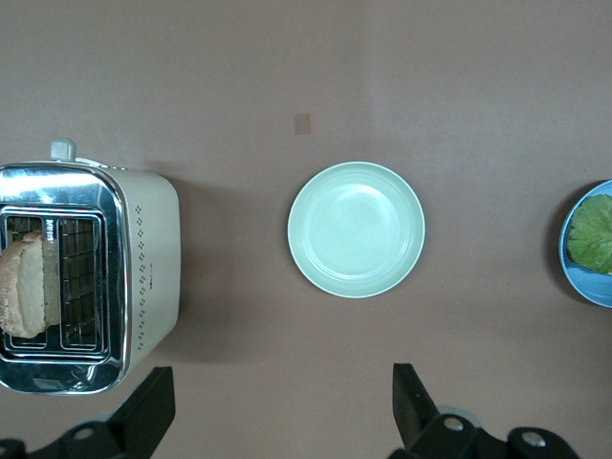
Is pixel (54, 349) nearer the camera than pixel (366, 443) is?
Yes
What depth would a depth sensor at the camera report for pixel (135, 22)? Measure in centimeters.
Around 52.3 cm
At what distance from the camera does pixel (70, 226) appear? Measure in centimeters.
Around 38.3 cm
What's the depth to pixel (370, 237)? Measure in centimeters.
Around 55.5 cm
Please tell me the depth of pixel (69, 67) as seen from the camera. Measure in centimeters.
Around 52.9 cm
